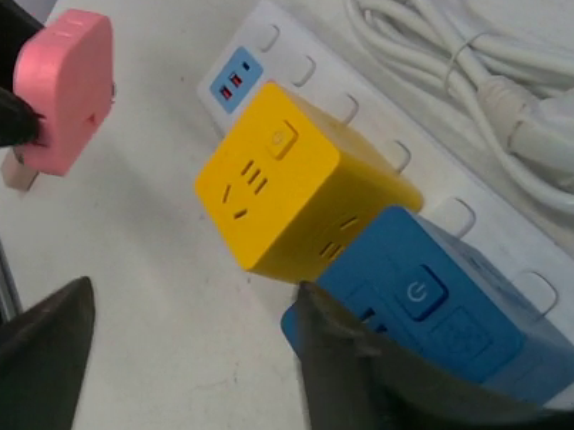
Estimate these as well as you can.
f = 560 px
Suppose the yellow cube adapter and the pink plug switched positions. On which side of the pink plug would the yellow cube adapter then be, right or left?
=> Left
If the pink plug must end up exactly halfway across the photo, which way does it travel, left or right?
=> Right
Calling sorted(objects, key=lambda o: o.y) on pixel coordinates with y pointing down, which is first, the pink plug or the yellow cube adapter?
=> The pink plug
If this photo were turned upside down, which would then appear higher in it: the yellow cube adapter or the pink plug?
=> The yellow cube adapter
